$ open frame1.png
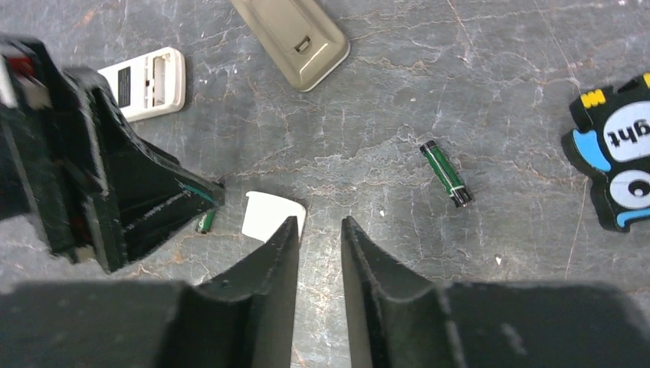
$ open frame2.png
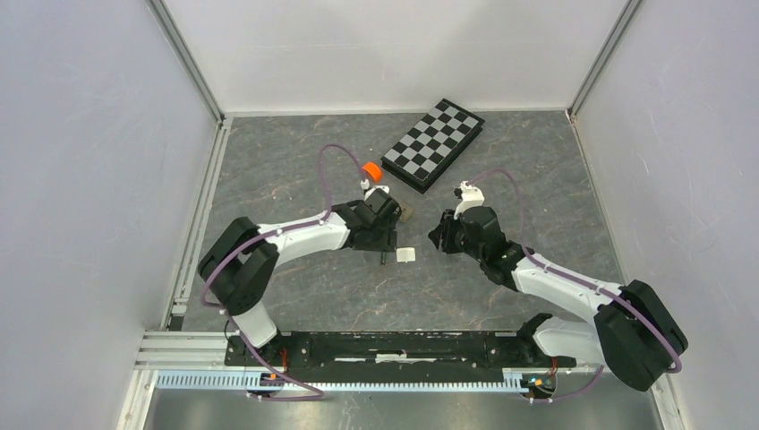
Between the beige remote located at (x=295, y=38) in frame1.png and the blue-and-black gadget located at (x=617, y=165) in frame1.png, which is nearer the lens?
blue-and-black gadget

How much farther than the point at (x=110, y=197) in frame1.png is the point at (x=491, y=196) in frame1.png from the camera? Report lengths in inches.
1.5

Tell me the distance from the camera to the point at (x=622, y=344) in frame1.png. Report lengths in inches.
1.2

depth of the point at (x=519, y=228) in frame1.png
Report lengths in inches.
7.3

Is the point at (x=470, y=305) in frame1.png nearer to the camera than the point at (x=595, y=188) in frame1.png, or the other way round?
point at (x=470, y=305) in frame1.png

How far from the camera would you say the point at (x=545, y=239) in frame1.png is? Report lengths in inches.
7.1

